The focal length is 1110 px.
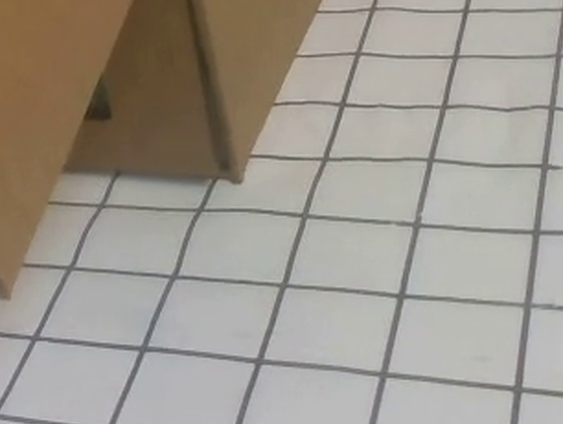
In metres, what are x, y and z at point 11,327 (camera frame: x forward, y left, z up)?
(0.461, 0.113, -0.048)

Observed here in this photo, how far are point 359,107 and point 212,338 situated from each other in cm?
15.4

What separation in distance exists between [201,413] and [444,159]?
0.167 m

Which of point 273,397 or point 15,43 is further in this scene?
point 273,397

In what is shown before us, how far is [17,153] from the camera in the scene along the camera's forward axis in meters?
0.300

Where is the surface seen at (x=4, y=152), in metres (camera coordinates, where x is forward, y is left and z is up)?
(0.293, 0.074, 0.016)

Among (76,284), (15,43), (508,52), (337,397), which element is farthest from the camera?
(508,52)

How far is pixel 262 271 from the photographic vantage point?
1.520ft

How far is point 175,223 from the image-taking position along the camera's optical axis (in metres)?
0.494

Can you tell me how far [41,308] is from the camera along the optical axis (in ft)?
1.528

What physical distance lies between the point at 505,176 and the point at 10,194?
25.3 centimetres

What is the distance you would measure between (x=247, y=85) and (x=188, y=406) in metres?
0.158

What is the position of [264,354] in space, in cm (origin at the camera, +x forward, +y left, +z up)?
(43.0, 0.7, -5.6)

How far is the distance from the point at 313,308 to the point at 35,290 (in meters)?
0.123

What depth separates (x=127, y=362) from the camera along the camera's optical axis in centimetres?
43.7

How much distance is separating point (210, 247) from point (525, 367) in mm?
145

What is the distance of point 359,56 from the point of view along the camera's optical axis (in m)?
0.569

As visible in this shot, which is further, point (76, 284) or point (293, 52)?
point (293, 52)

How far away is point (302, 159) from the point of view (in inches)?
20.24

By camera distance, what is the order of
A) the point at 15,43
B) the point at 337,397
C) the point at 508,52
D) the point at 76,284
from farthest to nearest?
the point at 508,52 → the point at 76,284 → the point at 337,397 → the point at 15,43

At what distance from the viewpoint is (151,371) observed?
43.2 cm

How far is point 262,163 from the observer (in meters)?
0.517

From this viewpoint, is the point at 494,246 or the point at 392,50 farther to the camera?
the point at 392,50
